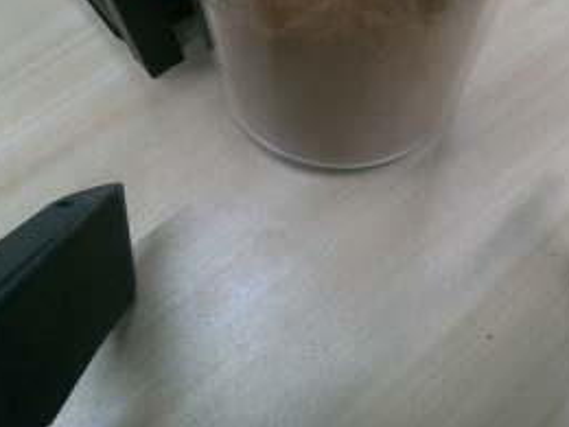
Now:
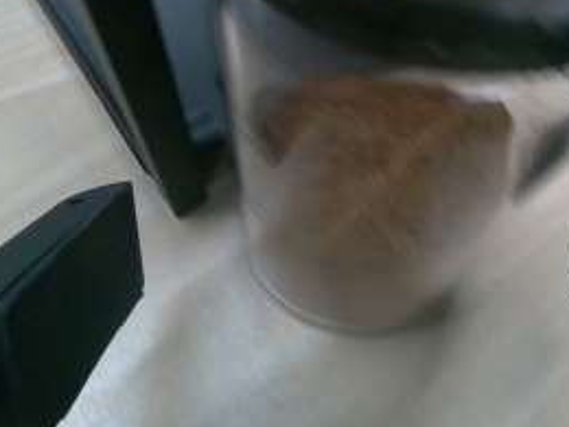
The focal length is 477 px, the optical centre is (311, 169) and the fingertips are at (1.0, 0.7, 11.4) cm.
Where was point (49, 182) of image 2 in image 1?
[17, 53]
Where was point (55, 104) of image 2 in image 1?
out of view
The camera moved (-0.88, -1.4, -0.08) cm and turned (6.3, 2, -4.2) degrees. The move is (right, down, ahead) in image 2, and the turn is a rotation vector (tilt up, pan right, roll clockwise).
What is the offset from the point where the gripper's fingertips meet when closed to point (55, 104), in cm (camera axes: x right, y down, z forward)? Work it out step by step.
Same point in image 1: out of view, so can't triangulate
Depth ≈ 17.2 cm
Right of the camera = (x − centre x) × depth / focal length = (55 − 311) × 17.2 / 477 = -9.2 cm
Down from the camera = (y − centre y) × depth / focal length = (104 − 169) × 17.2 / 477 = -2.3 cm
From the fingertips = (right, down, depth) − fingertips = (-9.2, -2.3, 17.2) − (1.0, 0.7, 11.4) = (-10.2, -3.0, 5.8) cm
Between the fingers? no
